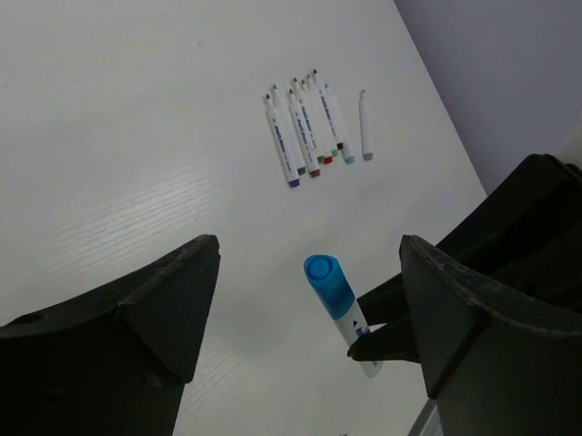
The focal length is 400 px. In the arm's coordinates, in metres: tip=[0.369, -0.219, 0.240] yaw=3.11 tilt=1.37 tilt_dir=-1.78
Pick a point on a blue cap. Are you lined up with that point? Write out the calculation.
Blue cap: at (323, 268)
Spot straight below the gripper: (132, 309)
Error right in the image ≈ -0.001 m
Error up in the image ≈ -0.012 m, after correcting for the viewing angle (in raw pixels, the point is above the landing spot)
Image right, in the arm's axes = (cos(yaw), sin(yaw)) = (cos(3.11), sin(3.11)) = (-1.000, 0.032)
Image up, in the arm's axes = (-sin(yaw), cos(yaw)) = (-0.032, -1.000)
Move = error right × image right + error up × image up = -0.001 × (-1.000, 0.032) + (-0.012) × (-0.032, -1.000) = (0.001, 0.012) m
Target = tip + move = (0.369, -0.219) + (0.001, 0.012) = (0.370, -0.207) m
Distance to move = √(0.001² + 0.012²) = 0.012 m
Lined up (within 0.02 m)? 0.012 < 0.02, so yes
